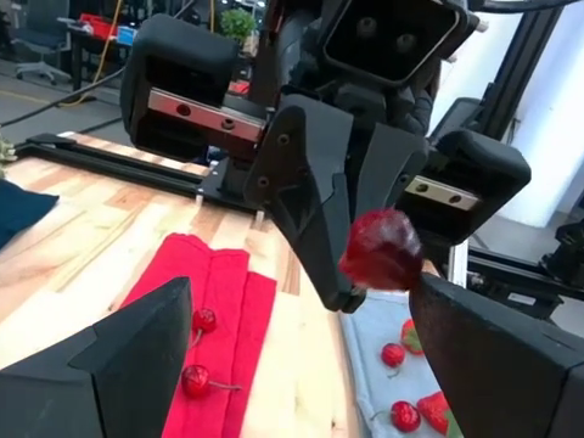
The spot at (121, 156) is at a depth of 0.729 m.
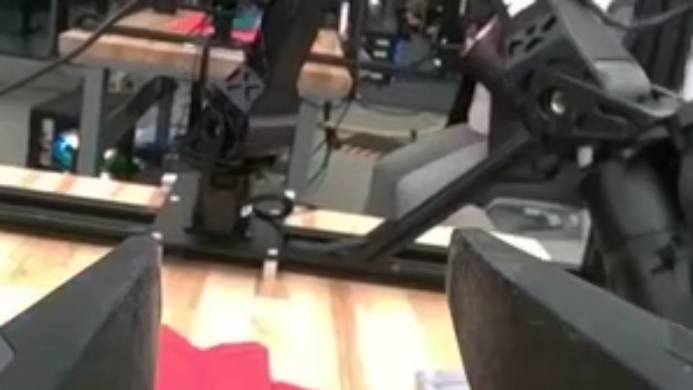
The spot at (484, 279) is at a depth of 0.097 m.
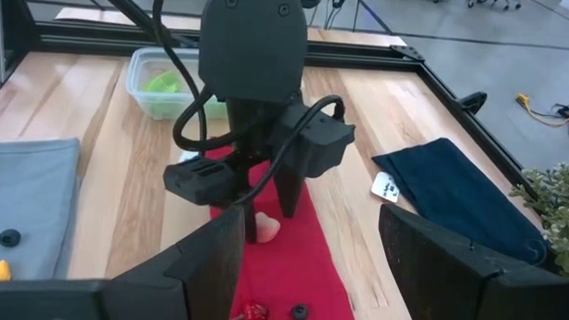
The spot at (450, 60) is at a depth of 2.922 m.
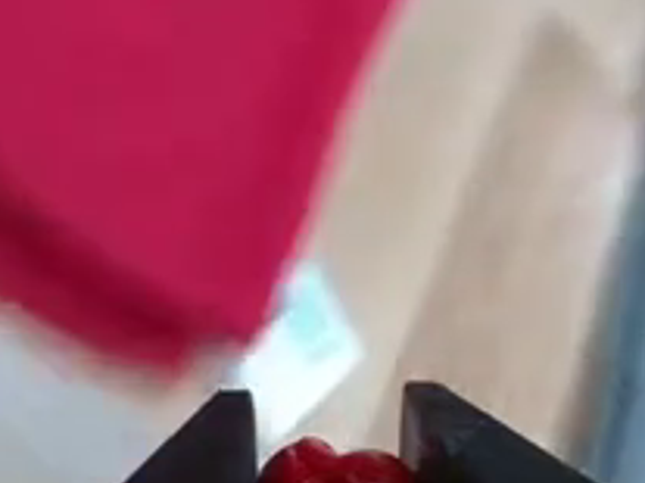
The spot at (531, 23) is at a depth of 0.320 m.
